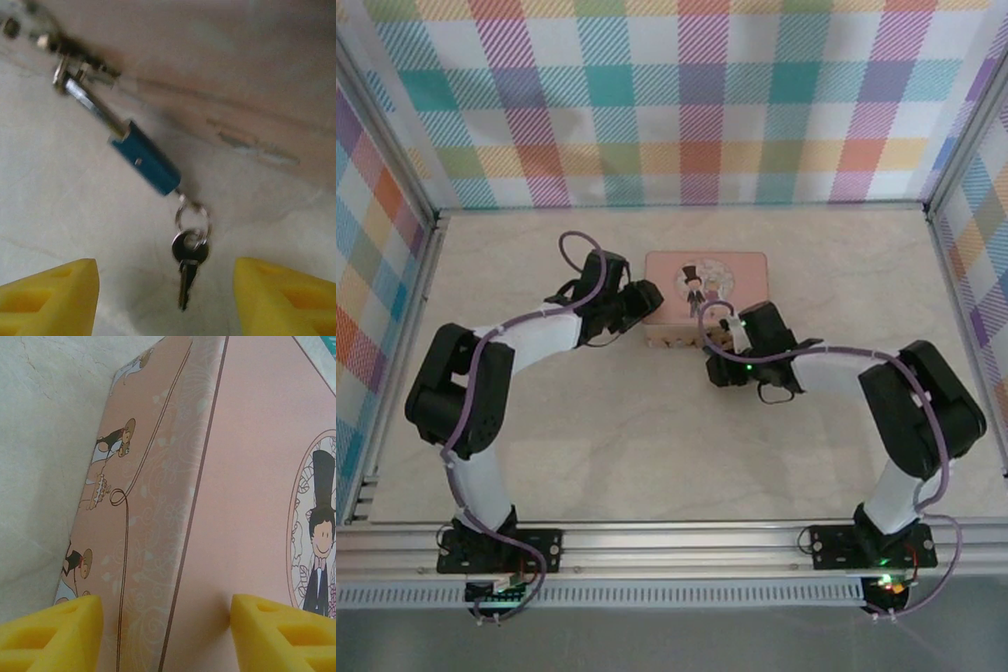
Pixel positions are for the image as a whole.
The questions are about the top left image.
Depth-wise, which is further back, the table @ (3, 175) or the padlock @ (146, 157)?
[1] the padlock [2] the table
2
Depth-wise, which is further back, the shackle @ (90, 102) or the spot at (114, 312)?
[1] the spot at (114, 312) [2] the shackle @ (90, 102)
1
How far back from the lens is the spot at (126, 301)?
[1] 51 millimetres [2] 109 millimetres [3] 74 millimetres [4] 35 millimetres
2
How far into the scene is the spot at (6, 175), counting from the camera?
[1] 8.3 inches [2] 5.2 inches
2
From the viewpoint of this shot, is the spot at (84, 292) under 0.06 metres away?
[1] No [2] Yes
1
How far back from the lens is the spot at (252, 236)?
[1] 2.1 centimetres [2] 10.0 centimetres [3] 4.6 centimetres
2
